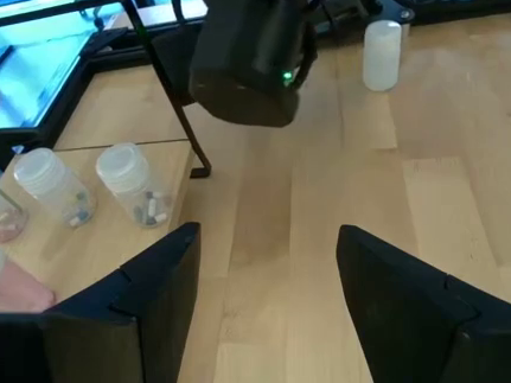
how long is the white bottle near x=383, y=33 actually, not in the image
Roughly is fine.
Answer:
roughly 67 millimetres
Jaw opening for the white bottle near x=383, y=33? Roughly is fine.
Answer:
roughly 34 millimetres
